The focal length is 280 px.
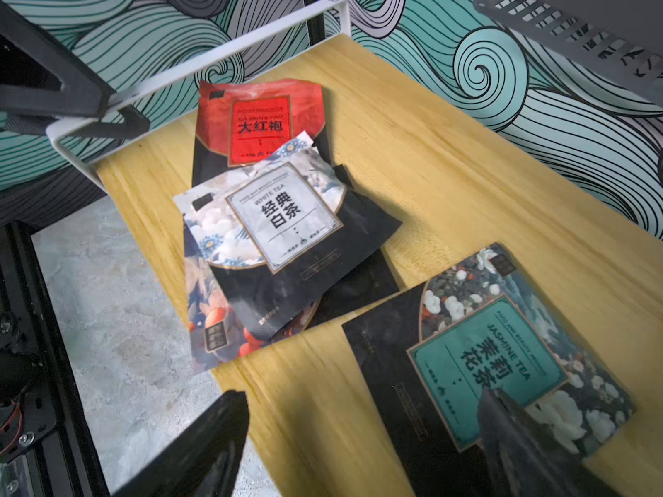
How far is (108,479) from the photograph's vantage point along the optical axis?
402 mm

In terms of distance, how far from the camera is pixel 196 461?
0.078 meters

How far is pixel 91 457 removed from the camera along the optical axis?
41.6cm

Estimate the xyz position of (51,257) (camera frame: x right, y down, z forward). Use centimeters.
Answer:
(-50.8, 1.5, 56.5)

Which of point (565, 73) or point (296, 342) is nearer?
point (296, 342)

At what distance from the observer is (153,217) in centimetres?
15.9

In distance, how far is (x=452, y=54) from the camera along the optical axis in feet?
1.448

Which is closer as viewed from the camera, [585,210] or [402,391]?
[402,391]

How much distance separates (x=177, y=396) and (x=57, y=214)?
0.464m

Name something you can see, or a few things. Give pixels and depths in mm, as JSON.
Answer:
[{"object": "teal jasmine sachet", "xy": [483, 357], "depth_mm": 109}]

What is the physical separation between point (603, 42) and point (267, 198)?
0.261 m

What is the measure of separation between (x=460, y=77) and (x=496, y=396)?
508 millimetres

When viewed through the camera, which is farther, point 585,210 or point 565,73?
point 565,73

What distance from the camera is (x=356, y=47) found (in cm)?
21.2

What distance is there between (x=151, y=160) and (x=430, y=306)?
0.580ft

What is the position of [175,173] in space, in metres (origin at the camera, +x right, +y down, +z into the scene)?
(-0.089, -0.041, 0.172)

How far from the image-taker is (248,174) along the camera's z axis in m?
0.158

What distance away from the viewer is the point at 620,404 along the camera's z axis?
9.7cm
